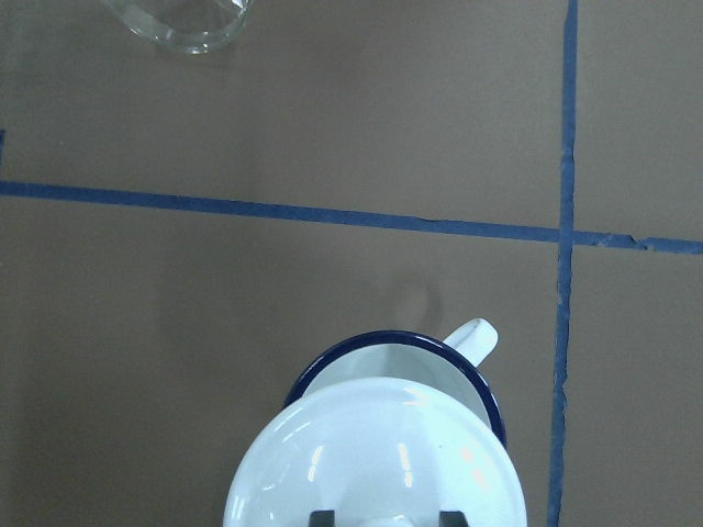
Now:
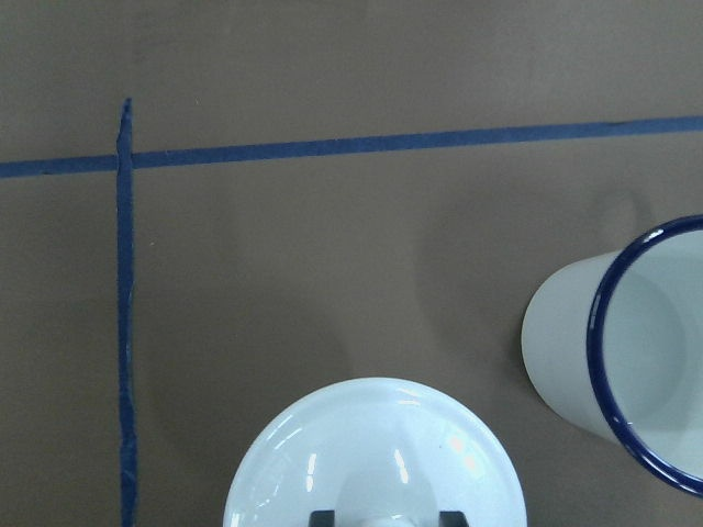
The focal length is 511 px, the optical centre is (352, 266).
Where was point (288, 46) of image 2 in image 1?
[151, 106]
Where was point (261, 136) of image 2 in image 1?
[113, 183]
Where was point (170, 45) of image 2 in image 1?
[49, 90]
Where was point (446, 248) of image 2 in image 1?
[255, 307]
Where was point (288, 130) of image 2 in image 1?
[137, 181]
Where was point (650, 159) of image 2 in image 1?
[451, 256]
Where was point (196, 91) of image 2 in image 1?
[63, 134]
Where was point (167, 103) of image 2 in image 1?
[36, 141]
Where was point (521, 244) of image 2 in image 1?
[321, 313]
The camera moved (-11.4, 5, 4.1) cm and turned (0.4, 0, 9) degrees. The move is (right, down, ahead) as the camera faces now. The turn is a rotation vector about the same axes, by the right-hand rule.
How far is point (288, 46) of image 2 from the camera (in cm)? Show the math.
In image 1: (151, 106)
Lens distortion: small
Without the rotation = (151, 106) rotated by (-0.4, 0, -9) degrees = (129, 143)
Shift in x = 129 - 288 = -159 px
Pixels from centre = 129 - 352 = -223 px
Depth = (focal length * move right - pixels from centre * move ahead) / shift = (511 * (-11.4) - (-223) * 4.1) / (-159) = (-5825.4 - (-914.3)) / (-159) = -4911.1 / (-159) = 30.9 cm
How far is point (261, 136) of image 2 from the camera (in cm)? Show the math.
In image 1: (113, 183)
Lens distortion: small
Without the rotation = (113, 183) rotated by (-0.4, 0, -9) degrees = (103, 225)
Shift in x = 103 - 261 = -158 px
Pixels from centre = 103 - 352 = -249 px
Depth = (focal length * move right - pixels from centre * move ahead) / shift = (511 * (-11.4) - (-249) * 4.1) / (-158) = (-5825.4 - (-1020.9)) / (-158) = -4804.5 / (-158) = 30.4 cm
